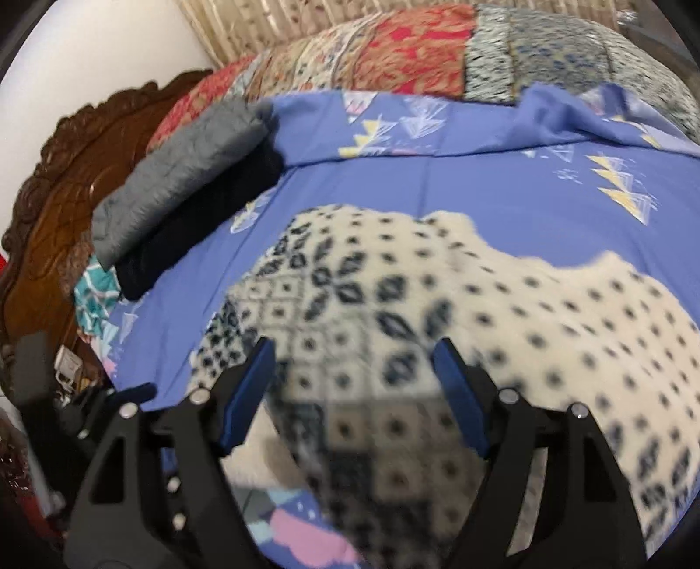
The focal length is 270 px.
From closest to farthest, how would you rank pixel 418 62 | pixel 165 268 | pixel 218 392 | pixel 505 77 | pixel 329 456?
pixel 218 392, pixel 329 456, pixel 505 77, pixel 418 62, pixel 165 268

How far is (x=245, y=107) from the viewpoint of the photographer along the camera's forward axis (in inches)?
16.50

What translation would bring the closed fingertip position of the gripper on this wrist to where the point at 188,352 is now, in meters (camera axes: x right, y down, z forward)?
(-0.210, 0.059, 0.160)

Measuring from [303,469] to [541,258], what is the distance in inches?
9.90

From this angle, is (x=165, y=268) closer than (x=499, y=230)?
No

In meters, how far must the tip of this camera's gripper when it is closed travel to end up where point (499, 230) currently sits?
0.21

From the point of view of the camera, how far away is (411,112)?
1.296ft

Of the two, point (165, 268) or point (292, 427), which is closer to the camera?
point (292, 427)

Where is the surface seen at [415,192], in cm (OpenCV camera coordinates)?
(7.9, -10.7, 32.0)

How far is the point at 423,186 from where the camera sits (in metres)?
0.32

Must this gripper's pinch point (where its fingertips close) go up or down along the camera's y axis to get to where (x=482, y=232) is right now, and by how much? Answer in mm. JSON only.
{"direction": "up", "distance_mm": 83}

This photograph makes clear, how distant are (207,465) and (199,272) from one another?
0.41 metres

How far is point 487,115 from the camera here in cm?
32.9

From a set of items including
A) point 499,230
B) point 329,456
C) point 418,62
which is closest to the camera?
point 329,456

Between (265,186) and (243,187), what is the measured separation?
0.04 meters

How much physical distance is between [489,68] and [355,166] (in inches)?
12.11

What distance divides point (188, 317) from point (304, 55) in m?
0.62

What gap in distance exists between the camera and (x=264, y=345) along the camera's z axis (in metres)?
0.10

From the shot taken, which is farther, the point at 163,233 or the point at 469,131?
the point at 163,233

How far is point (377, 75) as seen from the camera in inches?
16.06

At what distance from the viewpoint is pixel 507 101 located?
314 millimetres

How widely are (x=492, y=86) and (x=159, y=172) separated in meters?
0.61

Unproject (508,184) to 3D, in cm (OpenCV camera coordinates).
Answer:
(18.7, -11.2, 27.2)

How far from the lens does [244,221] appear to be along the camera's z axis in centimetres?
42.4

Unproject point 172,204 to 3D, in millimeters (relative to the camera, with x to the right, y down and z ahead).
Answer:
(-326, -133, 396)

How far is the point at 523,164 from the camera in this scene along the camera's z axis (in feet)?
0.92

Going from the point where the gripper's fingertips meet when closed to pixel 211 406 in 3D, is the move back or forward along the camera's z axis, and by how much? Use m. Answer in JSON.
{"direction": "back", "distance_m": 0.061}
